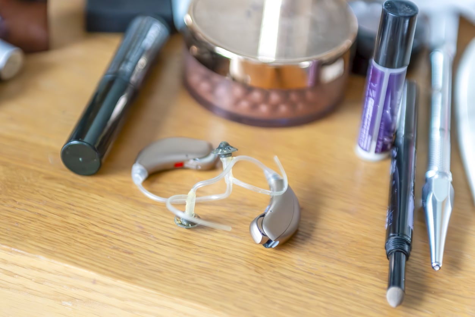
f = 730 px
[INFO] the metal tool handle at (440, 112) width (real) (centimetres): 0.9
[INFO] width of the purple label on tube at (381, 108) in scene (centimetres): 1.7
